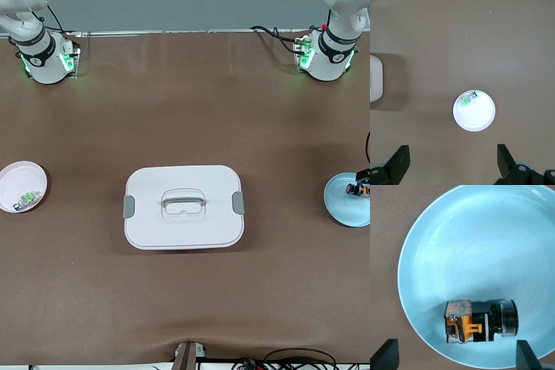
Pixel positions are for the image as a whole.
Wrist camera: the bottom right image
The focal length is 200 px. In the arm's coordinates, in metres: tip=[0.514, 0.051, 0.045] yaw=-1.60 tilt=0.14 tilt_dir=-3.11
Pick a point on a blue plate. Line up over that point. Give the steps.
Blue plate: pixel (520, 226)
Where the gripper would land: (458, 338)
Error right in the image ≈ 0.061 m
Error up in the image ≈ 0.098 m
Image right, in the arm's axes = (cos(yaw), sin(yaw)) = (cos(-1.60), sin(-1.60)) = (-0.029, -1.000)
Image up, in the arm's axes = (-sin(yaw), cos(yaw)) = (1.000, -0.029)
Move = error right · image right + error up · image up = 0.061 · (-0.029, -1.000) + 0.098 · (1.000, -0.029) = (0.096, -0.064) m
Goal = tip + move = (0.514, 0.051) + (0.096, -0.064) = (0.610, -0.013) m
Length of the move = √(0.096² + (-0.064)²) = 0.115 m
Already lined up (within 0.02 m)? 0.115 ≥ 0.02, so no
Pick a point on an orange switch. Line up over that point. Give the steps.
Orange switch: pixel (481, 321)
Where the gripper would land: (458, 338)
Error right in the image ≈ 0.021 m
Error up in the image ≈ 0.017 m
Image right, in the arm's axes = (cos(yaw), sin(yaw)) = (cos(-1.60), sin(-1.60)) = (-0.029, -1.000)
Image up, in the arm's axes = (-sin(yaw), cos(yaw)) = (1.000, -0.029)
Move = error right · image right + error up · image up = 0.021 · (-0.029, -1.000) + 0.017 · (1.000, -0.029) = (0.016, -0.021) m
Goal = tip + move = (0.514, 0.051) + (0.016, -0.021) = (0.530, 0.030) m
Length of the move = √(0.016² + (-0.021)²) = 0.026 m
Already lined up (within 0.02 m)? 0.026 ≥ 0.02, so no
